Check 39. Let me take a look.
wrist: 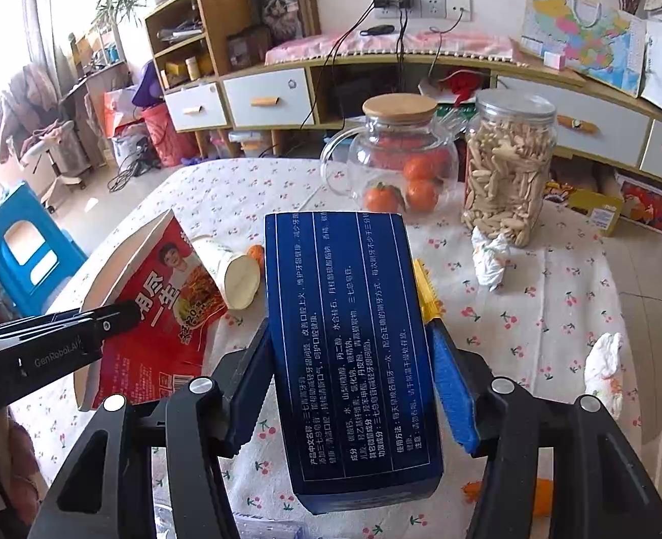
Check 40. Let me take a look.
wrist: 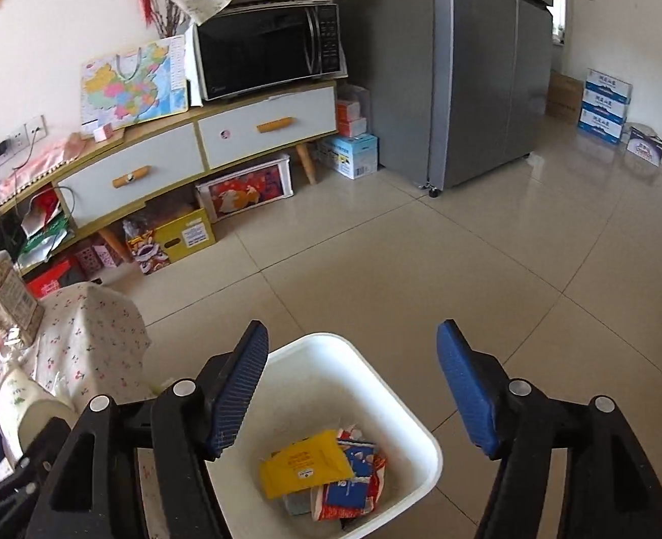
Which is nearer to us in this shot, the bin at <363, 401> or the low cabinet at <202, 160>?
the bin
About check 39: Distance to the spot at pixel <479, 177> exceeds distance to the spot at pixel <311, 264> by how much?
around 16.1 cm
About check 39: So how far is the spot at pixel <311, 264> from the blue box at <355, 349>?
around 3.5 cm
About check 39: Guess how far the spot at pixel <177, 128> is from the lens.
around 122.6 cm
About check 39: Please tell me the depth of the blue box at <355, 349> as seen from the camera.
around 10.6 cm
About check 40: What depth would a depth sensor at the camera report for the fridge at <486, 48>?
around 73.0 cm
